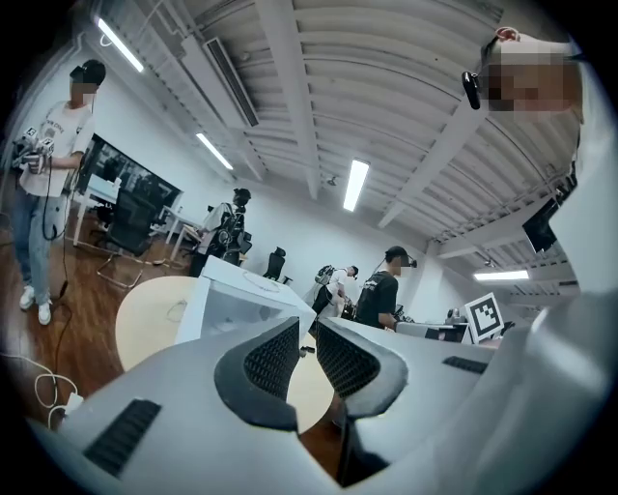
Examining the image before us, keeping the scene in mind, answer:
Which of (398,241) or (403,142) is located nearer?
(403,142)

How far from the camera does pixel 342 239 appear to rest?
3.310 meters

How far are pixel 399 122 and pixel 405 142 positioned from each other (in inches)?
11.51

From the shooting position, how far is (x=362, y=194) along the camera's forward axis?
2.931 meters

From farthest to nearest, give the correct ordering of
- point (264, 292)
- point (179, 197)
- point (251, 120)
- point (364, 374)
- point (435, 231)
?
point (179, 197) → point (435, 231) → point (251, 120) → point (264, 292) → point (364, 374)

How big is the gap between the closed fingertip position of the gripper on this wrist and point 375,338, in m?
0.052

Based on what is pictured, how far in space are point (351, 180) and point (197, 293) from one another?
199.0 cm

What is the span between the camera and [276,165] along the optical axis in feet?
11.071

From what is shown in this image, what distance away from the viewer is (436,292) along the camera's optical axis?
2.645 m

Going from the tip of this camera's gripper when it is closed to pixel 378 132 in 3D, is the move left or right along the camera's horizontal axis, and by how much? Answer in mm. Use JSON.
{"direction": "right", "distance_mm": 865}

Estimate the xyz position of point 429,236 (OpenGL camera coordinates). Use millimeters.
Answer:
(2831, 273, -2910)

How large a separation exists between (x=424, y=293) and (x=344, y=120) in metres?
3.589

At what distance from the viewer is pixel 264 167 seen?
361.2cm

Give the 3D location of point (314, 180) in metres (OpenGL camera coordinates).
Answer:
(0.092, 1.420, -2.910)

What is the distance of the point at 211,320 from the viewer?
493 millimetres

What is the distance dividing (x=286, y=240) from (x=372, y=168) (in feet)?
7.705

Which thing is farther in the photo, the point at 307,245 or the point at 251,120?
the point at 307,245

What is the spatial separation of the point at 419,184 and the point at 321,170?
182.2 cm

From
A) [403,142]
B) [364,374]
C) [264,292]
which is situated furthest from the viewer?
[403,142]

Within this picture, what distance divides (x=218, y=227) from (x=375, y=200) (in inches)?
115.14

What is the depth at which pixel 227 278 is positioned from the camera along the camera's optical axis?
441 millimetres

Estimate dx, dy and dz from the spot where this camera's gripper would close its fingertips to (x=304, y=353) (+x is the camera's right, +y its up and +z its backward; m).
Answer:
(-0.035, -0.487, -0.545)

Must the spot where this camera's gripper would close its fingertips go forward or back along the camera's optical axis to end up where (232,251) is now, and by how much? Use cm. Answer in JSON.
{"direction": "forward", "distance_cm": 146.9}

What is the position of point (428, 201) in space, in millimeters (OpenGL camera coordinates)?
(2027, 795, -2048)

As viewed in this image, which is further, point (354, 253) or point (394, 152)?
point (354, 253)

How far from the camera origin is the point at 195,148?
107.89 inches

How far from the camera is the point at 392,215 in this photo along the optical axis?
2.643 metres
